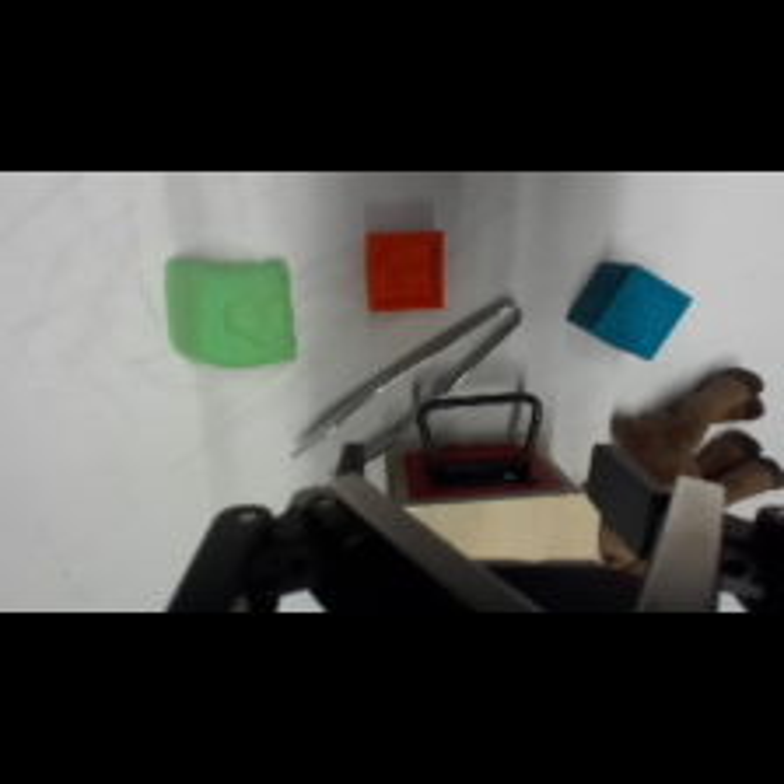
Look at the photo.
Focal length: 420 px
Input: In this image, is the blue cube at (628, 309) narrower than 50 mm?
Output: no
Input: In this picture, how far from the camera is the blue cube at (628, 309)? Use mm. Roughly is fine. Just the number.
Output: 338
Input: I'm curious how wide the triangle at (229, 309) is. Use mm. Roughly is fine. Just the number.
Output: 93
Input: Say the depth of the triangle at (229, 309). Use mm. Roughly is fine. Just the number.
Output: 316
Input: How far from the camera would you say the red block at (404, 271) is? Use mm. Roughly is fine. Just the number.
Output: 309
